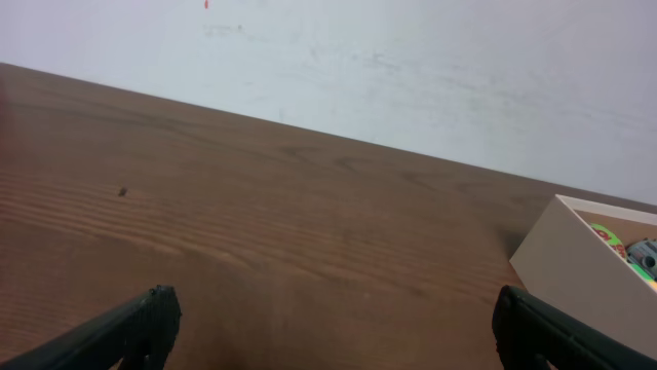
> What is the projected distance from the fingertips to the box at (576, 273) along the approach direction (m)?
Around 0.175 m forward.
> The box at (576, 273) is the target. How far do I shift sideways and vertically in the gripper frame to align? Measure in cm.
Shift 23.4 cm right and 14.1 cm down.
